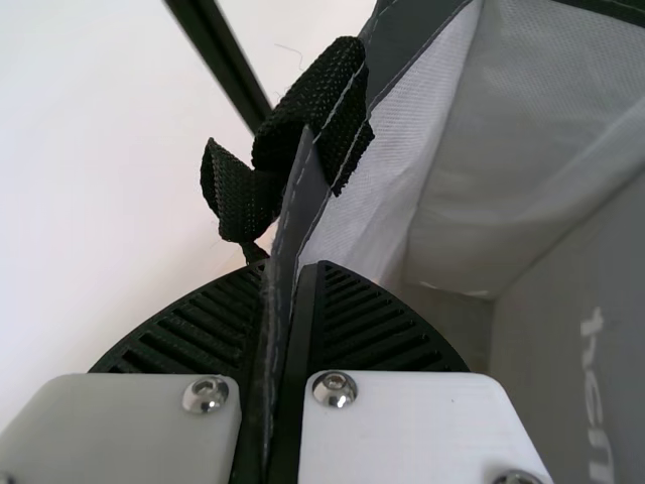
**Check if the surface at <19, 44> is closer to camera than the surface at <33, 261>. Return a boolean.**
true

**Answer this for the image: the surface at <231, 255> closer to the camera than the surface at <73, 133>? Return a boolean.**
false

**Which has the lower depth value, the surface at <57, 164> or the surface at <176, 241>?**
surface at <57, 164>

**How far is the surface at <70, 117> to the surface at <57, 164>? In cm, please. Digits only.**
4.3

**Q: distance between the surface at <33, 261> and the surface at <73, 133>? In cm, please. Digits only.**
12.9

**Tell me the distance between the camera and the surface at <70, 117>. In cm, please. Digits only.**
32.3

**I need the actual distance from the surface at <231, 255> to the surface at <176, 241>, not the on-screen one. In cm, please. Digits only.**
10.5

